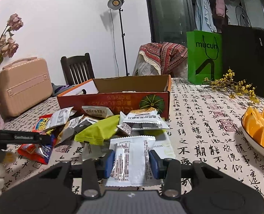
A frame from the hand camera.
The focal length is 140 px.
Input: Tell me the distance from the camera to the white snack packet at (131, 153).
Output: Approximately 13.4 centimeters.
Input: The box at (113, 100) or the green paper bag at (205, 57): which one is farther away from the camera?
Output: The green paper bag.
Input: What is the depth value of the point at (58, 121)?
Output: Approximately 27.7 centimeters.
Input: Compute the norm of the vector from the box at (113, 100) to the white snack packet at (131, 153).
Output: Approximately 22.0 centimeters.
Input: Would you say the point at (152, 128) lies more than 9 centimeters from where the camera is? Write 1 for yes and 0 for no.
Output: 1
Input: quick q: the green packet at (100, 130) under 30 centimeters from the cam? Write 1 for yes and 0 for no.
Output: 1
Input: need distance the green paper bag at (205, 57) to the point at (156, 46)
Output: Approximately 80.3 centimeters.
